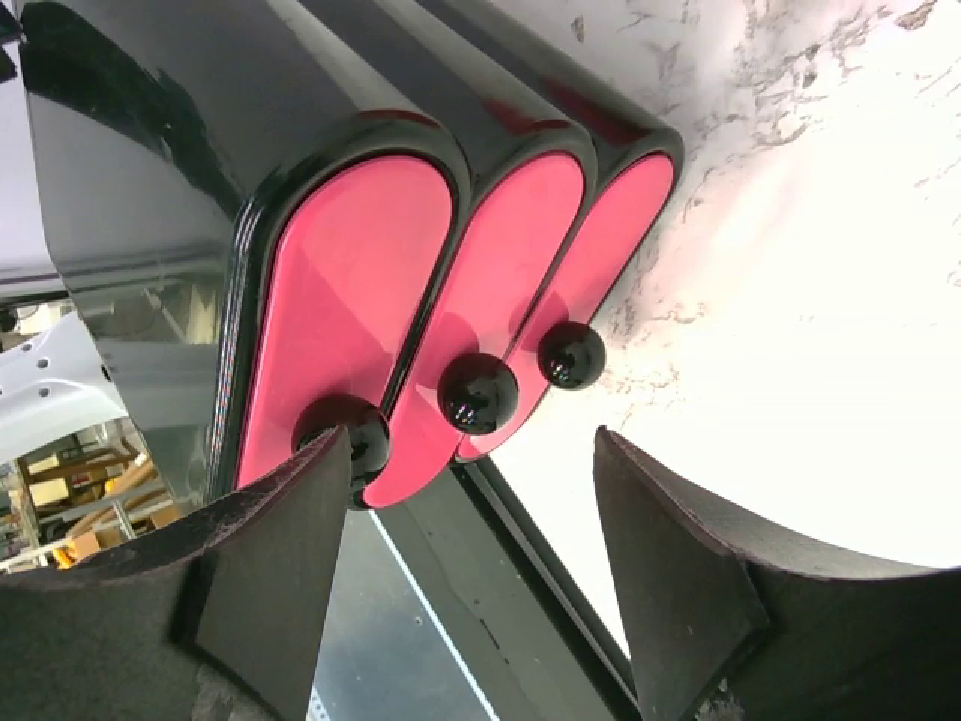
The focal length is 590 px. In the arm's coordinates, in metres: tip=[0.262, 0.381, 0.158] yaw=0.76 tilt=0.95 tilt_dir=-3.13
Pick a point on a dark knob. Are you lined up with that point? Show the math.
Dark knob: at (478, 383)
Going straight down, the gripper lands at: (715, 343)
Gap right in the picture ≈ -0.042 m
Gap up in the picture ≈ -0.004 m
Picture right, in the arm's axes = (cos(yaw), sin(yaw)) = (cos(0.76), sin(0.76)) = (0.725, 0.689)
Picture up, in the arm's axes = (-sin(yaw), cos(yaw)) = (-0.689, 0.725)
Move = gap right × picture right + gap up × picture up = -0.042 × (0.725, 0.689) + (-0.004) × (-0.689, 0.725) = (-0.028, -0.032) m
New position = tip + move = (0.262, 0.381) + (-0.028, -0.032) = (0.234, 0.349) m
Distance to move = √((-0.028)² + (-0.032)²) = 0.043 m
Lined up (within 0.02 m)? 0.043 ≥ 0.02, so no
